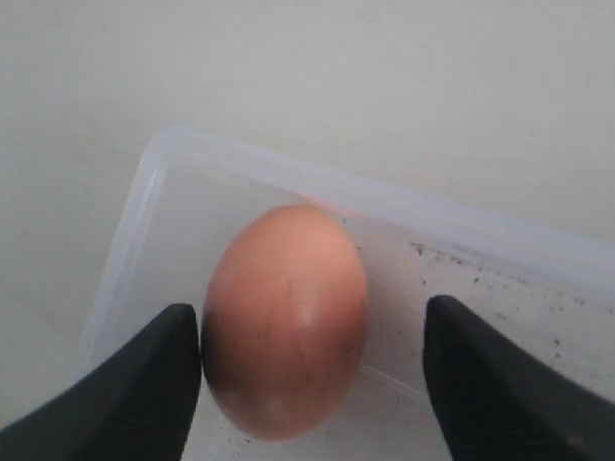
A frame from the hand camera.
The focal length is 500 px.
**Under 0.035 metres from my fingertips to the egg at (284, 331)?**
yes

